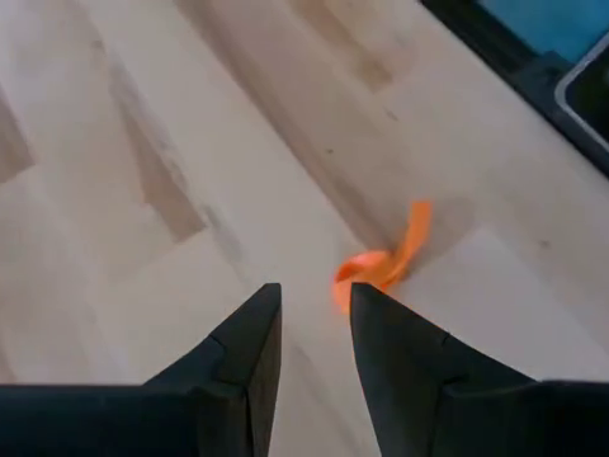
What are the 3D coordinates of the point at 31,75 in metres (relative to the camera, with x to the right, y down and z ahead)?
(-0.119, -0.067, 0.172)

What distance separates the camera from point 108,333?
136 millimetres

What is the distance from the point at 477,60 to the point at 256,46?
0.09 m

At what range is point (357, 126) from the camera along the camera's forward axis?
0.17 metres

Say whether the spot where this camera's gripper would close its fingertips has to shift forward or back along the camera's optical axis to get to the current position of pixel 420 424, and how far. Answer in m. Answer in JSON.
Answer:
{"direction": "back", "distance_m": 0.043}

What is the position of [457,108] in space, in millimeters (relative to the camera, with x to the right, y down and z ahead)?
(61, -48, 169)

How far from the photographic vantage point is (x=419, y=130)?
0.17 meters

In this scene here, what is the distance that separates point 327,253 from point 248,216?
32 millimetres

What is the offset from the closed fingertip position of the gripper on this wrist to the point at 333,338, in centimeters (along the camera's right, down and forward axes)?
(0.5, 1.6, 2.7)

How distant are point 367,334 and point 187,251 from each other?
8.1 cm

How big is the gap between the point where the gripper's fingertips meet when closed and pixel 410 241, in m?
0.05

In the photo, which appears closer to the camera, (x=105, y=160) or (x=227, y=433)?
(x=227, y=433)

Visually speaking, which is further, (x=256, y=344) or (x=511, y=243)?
(x=511, y=243)

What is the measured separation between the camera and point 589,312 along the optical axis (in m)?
0.14

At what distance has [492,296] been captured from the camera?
0.14 meters

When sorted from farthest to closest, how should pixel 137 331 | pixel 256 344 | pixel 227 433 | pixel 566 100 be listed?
pixel 566 100, pixel 137 331, pixel 256 344, pixel 227 433

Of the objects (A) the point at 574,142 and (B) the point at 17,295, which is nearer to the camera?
(B) the point at 17,295

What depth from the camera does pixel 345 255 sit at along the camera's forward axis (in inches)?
5.77

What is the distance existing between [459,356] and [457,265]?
84 millimetres

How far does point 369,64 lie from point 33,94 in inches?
5.66

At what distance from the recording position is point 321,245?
148 mm

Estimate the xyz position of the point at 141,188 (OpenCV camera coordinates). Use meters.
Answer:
(-0.063, -0.015, 0.155)

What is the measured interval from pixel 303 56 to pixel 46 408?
0.558 ft

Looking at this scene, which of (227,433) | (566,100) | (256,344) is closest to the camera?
(227,433)

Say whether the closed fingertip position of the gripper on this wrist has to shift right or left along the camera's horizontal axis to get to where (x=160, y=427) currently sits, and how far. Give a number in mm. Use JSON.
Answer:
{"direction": "left", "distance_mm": 17}

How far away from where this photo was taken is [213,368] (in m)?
0.06

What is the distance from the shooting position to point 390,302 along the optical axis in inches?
3.67
